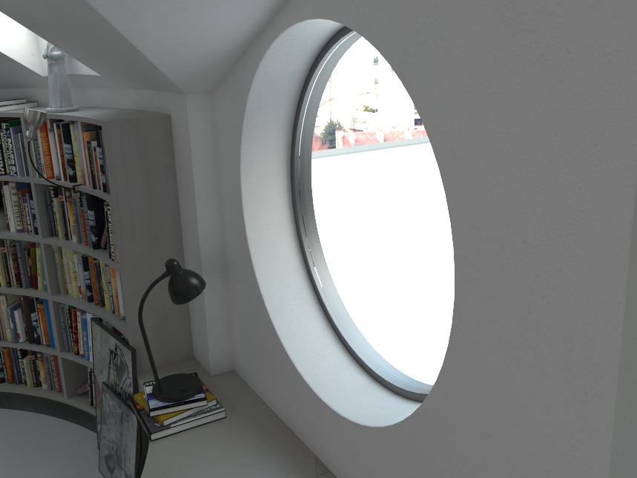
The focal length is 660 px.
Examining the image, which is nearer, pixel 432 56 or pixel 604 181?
pixel 604 181

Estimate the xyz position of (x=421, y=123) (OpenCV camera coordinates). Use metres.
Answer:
(4.65, -5.21, 29.71)

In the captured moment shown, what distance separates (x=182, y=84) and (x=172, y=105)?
1.24 feet

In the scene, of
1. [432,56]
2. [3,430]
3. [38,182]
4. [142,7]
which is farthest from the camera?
[3,430]

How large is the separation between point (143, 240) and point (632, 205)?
2.61 metres

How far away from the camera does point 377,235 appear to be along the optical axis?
2056cm

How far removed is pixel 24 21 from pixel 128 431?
2.16m

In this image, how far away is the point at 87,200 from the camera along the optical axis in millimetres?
3678

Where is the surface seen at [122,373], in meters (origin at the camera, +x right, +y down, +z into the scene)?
(-1.07, 0.74, 3.60)

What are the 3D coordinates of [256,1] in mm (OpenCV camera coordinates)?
(-216, -830, 2280)

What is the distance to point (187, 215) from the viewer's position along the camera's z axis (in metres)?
3.39

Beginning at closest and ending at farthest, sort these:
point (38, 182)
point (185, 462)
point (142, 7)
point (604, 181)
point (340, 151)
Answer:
point (604, 181) → point (142, 7) → point (185, 462) → point (38, 182) → point (340, 151)

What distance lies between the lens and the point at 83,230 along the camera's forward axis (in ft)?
12.5

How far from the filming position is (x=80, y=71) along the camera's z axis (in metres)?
3.72

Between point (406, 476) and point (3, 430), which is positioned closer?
point (406, 476)

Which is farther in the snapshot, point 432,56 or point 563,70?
point 432,56

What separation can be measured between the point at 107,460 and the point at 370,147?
57.2 ft

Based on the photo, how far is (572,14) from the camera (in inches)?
52.3

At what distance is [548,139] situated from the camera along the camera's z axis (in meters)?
1.44

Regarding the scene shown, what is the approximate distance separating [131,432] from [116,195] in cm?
126

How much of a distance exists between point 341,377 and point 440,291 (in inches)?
679

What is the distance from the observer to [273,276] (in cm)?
309

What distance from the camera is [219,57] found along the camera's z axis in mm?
2711
